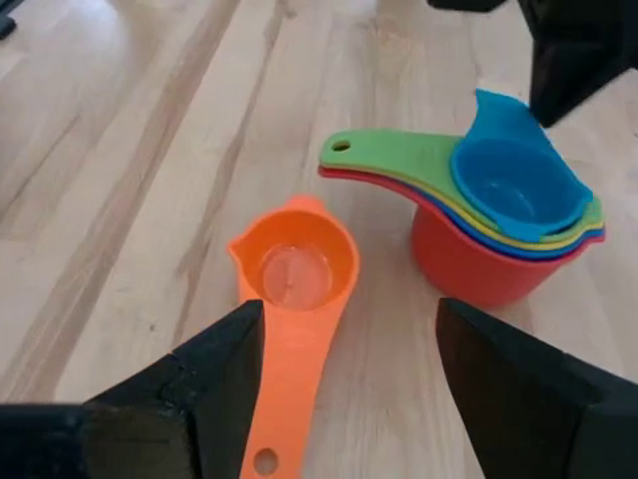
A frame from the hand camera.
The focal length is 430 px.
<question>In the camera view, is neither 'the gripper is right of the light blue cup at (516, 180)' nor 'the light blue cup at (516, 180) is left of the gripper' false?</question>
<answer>no</answer>
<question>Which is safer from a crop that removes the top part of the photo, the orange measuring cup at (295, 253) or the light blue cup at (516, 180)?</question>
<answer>the orange measuring cup</answer>
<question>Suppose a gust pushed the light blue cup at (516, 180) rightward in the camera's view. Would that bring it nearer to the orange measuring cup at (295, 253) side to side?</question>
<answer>no</answer>
